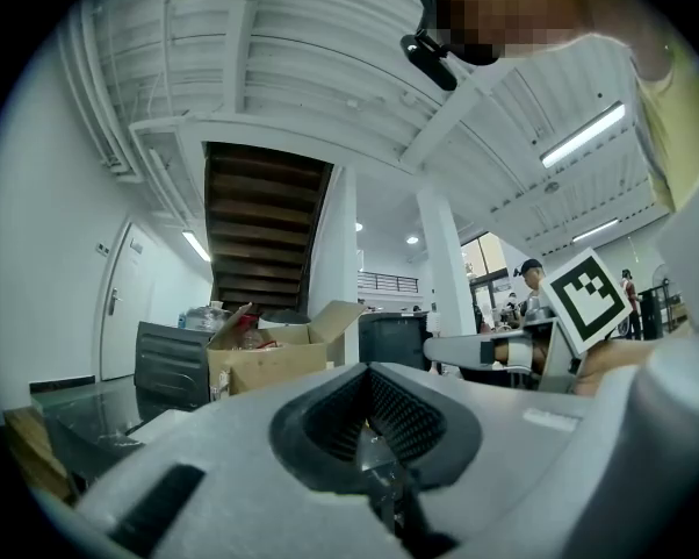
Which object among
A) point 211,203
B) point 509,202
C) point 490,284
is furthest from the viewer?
point 490,284

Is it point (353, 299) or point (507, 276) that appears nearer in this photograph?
point (353, 299)

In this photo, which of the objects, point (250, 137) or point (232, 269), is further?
point (232, 269)

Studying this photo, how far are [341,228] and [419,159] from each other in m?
1.050

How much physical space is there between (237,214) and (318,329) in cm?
159.6

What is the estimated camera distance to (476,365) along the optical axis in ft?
0.391

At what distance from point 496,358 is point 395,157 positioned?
1.877 m

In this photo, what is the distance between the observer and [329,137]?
1.221 meters

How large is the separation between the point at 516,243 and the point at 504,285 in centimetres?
299.0

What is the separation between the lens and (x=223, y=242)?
6.300 feet

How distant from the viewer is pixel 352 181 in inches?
57.87

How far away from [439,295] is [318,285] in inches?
51.44

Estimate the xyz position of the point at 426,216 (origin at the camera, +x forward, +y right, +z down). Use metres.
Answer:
(1.627, 0.779, -0.642)

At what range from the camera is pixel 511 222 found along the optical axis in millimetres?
2216

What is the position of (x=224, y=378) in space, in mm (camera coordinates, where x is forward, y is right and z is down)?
(560, -495, 385)

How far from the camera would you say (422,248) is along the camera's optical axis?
19.487 feet

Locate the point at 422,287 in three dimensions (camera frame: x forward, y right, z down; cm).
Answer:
(576.9, 251.4, 28.3)

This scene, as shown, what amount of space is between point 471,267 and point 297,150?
6.689 meters

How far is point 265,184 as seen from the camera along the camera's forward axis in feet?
5.357

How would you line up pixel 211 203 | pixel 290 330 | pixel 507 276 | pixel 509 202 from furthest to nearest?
pixel 507 276 > pixel 509 202 > pixel 211 203 > pixel 290 330

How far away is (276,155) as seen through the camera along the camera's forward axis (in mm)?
1504

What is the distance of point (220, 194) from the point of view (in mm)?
1586

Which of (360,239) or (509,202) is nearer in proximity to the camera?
(509,202)
